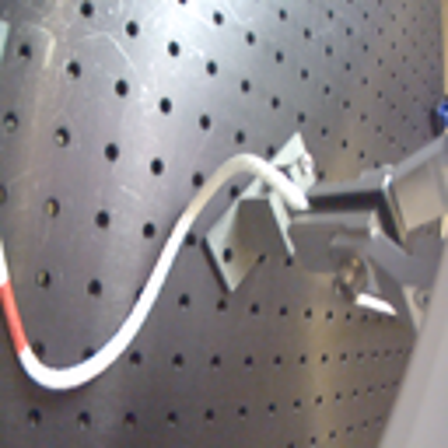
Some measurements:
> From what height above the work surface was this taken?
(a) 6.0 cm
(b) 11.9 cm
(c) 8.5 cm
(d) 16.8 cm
(d) 16.8 cm
